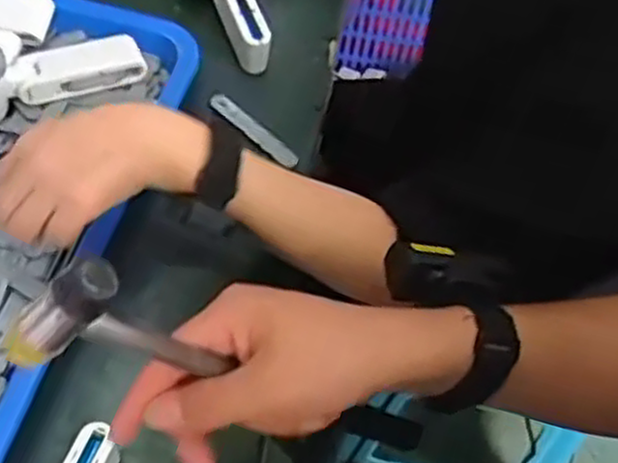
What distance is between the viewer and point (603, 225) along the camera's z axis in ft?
1.838

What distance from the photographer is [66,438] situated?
0.486m

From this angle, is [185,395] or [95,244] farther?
[95,244]

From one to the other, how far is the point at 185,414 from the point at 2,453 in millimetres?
178

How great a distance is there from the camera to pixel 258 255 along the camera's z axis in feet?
1.587

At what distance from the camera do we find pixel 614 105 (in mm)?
486

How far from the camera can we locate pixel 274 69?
0.674 meters

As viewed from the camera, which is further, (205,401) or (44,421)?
(44,421)

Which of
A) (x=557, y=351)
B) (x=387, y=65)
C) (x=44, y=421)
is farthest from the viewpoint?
(x=387, y=65)

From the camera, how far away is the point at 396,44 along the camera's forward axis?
5.131 ft

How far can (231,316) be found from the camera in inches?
14.24

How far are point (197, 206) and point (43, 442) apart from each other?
0.188 metres

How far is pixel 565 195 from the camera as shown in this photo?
549 millimetres

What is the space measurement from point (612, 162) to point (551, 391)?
0.175 meters

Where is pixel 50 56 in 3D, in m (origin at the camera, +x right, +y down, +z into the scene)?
(-0.210, -0.142, 0.598)

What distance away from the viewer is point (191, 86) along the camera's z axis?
0.645 metres

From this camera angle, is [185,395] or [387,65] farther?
[387,65]

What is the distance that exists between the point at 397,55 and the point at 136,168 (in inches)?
47.38

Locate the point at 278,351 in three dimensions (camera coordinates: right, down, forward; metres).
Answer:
(-0.015, 0.057, 0.358)

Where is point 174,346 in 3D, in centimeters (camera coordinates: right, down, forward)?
(-6.3, 5.4, 34.6)

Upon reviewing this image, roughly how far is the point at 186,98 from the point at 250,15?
9.1 cm

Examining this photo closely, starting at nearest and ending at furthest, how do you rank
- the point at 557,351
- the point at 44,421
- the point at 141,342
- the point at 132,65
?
the point at 141,342, the point at 557,351, the point at 44,421, the point at 132,65

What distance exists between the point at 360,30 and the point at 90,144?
116.2cm
